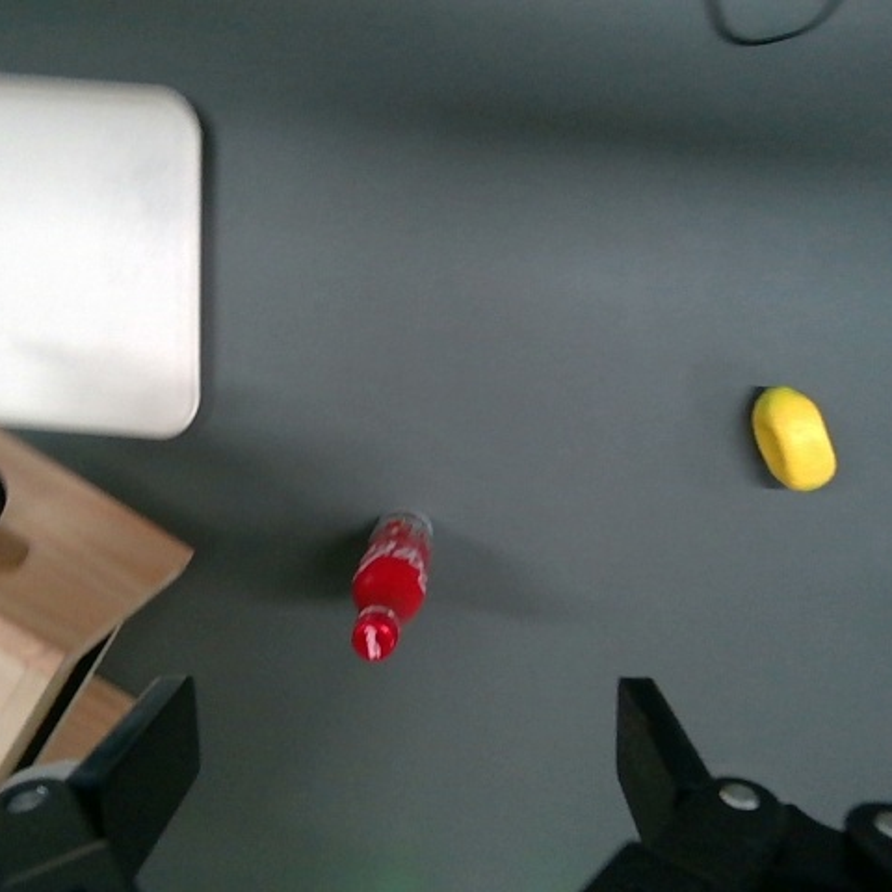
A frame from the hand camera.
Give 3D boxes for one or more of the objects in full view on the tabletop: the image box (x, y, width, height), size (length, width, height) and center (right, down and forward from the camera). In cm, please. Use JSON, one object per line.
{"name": "red soda bottle", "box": [351, 513, 82, 149], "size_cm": [4.9, 4.0, 19.2], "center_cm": [-3.8, 9.0, 52.7]}
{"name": "yellow lemon", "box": [751, 387, 85, 104], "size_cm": [8.2, 4.9, 4.9], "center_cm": [27.2, -0.7, 57.3]}

